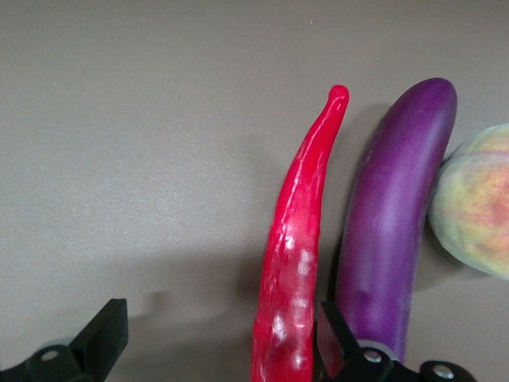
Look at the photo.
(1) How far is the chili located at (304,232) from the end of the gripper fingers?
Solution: roughly 5.6 centimetres
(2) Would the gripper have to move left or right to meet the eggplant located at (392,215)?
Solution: I'd say right.
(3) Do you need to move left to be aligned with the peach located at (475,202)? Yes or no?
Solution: No.
